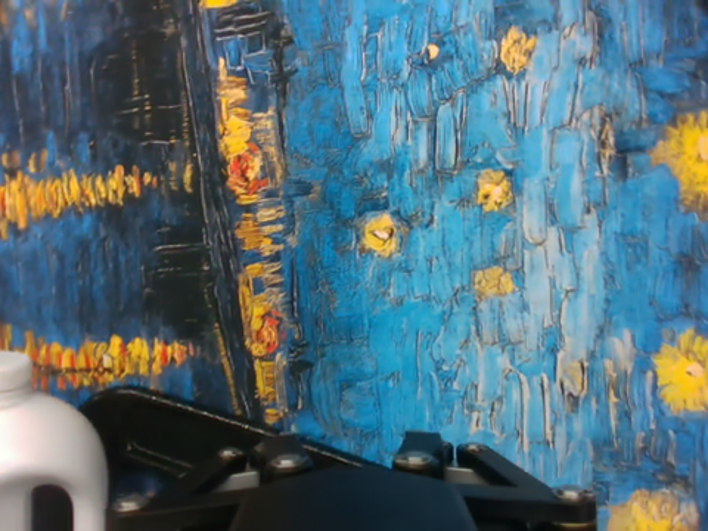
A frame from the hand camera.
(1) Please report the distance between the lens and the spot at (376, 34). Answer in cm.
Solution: about 39.0cm
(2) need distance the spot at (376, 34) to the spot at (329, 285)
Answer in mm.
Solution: about 151mm
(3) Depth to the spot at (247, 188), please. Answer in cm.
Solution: about 40.6cm
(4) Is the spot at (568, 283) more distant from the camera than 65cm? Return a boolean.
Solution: false
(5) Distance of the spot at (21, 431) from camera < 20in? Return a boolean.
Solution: true
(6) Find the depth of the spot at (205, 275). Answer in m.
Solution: about 0.414m
